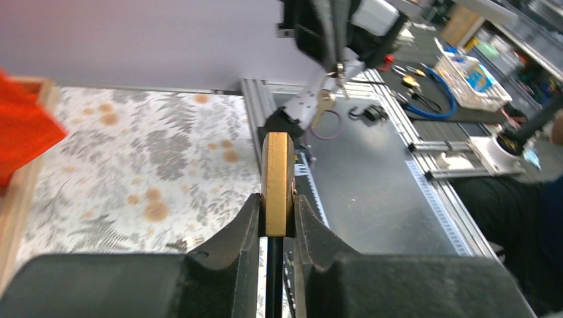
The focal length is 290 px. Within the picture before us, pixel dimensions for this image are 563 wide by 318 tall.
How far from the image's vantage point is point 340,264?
3.9 cm

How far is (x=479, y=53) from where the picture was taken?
3630 mm

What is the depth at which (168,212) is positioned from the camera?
0.59 metres

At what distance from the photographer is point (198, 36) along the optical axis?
75.5 cm

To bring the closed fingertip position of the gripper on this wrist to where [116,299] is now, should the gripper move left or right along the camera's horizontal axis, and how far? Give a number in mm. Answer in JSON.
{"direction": "left", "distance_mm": 16}

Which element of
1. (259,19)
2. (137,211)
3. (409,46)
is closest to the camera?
(137,211)

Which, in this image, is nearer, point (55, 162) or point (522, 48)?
point (55, 162)

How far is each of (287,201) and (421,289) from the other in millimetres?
88

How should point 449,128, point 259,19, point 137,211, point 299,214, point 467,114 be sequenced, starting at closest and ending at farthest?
point 299,214 → point 137,211 → point 259,19 → point 449,128 → point 467,114

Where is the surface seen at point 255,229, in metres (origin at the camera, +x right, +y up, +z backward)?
(-0.009, -0.023, -0.096)

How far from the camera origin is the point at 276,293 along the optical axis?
0.11 meters

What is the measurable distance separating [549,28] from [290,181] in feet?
14.49

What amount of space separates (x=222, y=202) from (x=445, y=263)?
2.046 feet

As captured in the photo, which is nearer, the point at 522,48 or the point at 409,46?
the point at 409,46

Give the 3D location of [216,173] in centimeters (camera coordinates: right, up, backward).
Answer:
(-15.7, -2.6, -67.3)

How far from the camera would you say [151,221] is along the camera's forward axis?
1.854 feet

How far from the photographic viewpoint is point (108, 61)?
736 mm

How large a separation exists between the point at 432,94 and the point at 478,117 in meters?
0.23

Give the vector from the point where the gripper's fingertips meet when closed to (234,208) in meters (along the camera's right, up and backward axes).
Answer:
(-0.106, -0.084, -0.482)

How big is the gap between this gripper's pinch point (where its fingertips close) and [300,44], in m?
0.19

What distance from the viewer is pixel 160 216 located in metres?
0.57

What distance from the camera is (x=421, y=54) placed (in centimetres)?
147.0

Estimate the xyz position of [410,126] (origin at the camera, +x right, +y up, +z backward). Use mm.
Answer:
(452, 125, -1007)

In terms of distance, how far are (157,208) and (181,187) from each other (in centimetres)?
6.9

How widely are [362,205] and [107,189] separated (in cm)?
58.6

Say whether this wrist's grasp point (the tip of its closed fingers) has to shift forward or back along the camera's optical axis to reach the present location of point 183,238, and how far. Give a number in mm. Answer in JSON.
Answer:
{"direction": "forward", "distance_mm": 412}

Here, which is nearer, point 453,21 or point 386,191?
point 386,191
